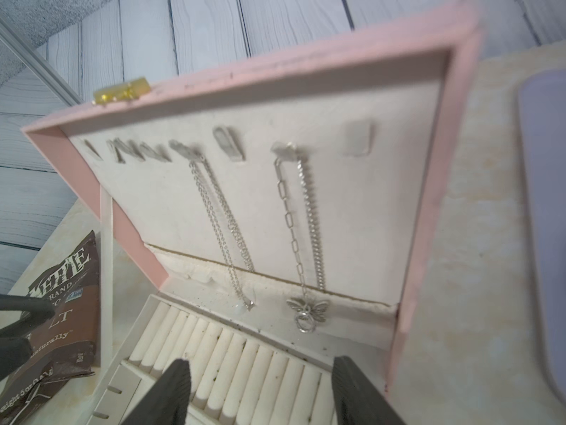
[request] If I wanted my jaws lined up with the hook at (185,150), how far would I slide sideways in cm?
[reply] left: 4cm
[request] Determine how far the end effector tips are from the open lid at (291,84). I need it in cm.
[reply] ~10cm
[request] Quick check: fingertips to the hook at (185,150), along the approach axis, how far in cm?
[reply] ~6cm
